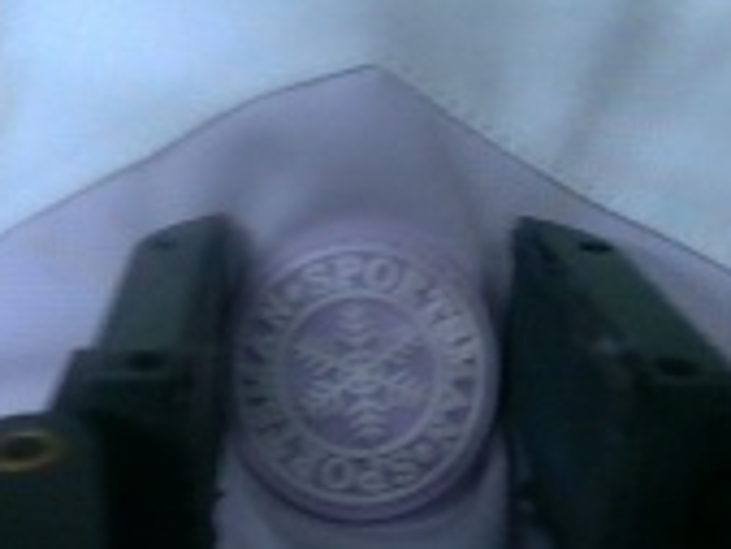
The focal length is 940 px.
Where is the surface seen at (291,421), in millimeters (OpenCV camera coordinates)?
(-7, 14, 90)

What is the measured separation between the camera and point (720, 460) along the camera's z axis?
7.2 cm

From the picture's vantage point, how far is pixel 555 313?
84 millimetres

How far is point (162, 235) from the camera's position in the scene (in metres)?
0.090

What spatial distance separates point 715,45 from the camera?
3.85 inches

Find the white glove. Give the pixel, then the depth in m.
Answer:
(400, 2), 0.094 m

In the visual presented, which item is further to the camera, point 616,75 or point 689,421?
point 616,75

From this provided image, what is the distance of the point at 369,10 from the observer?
94 millimetres

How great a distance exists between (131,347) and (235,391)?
0.76 inches

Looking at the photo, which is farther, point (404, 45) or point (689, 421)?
point (404, 45)

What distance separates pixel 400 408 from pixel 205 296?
22mm

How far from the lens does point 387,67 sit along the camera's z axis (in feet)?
0.305

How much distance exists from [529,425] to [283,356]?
0.024m

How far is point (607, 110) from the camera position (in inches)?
3.87

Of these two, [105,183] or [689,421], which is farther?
[105,183]

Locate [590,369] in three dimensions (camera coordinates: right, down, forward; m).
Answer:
(0.018, 0.008, 0.077)

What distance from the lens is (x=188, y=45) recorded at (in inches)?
3.68
